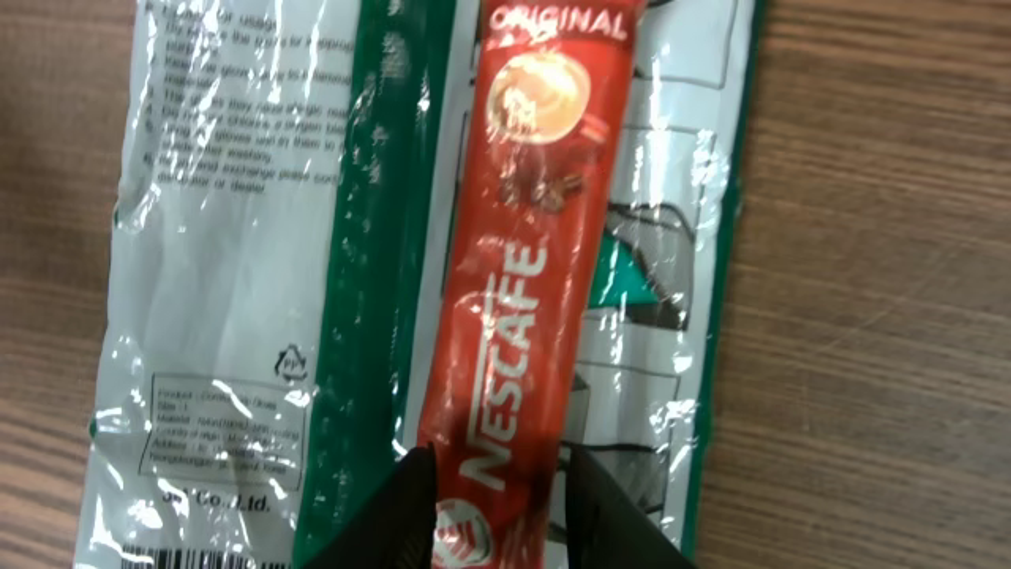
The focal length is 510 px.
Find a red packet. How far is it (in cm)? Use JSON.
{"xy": [559, 45], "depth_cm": 9.1}
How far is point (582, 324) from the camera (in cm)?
10.2
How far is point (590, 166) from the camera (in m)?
0.09
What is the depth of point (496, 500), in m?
0.09
